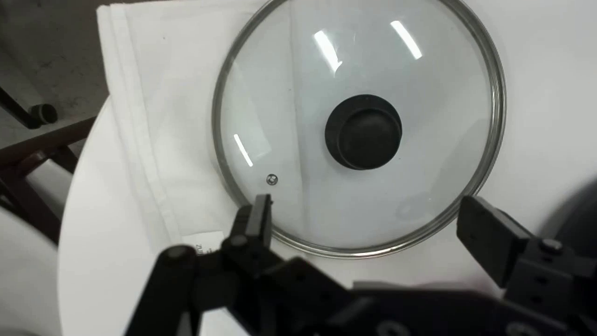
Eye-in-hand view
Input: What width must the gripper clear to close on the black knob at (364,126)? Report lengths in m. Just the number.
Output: 0.058
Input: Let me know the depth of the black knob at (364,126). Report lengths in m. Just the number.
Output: 0.234
